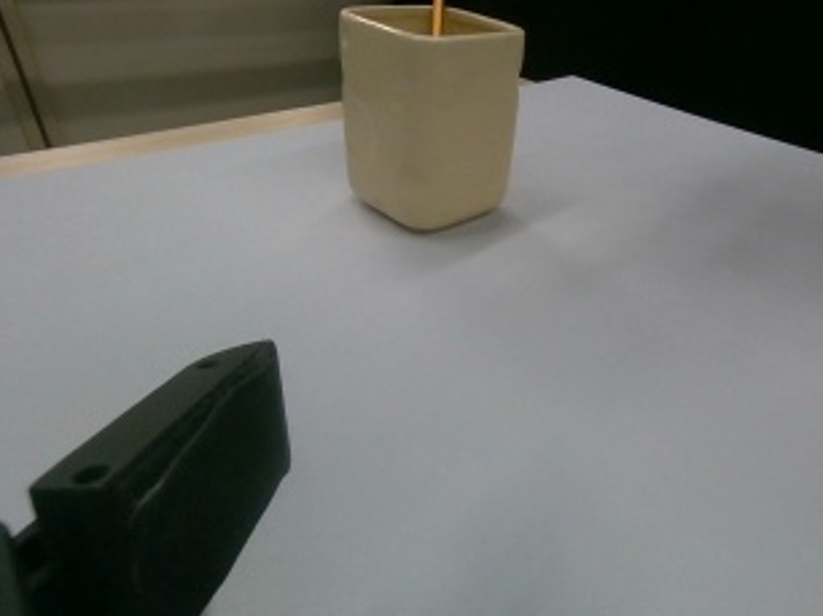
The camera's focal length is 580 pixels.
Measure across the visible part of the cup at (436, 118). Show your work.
Real span ≈ 9.7 cm
Edges: (345, 118), (515, 118)
Span in the image = 515 - 345 = 170 px
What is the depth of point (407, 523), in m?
0.190
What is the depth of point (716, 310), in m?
0.315
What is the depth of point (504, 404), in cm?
23.8
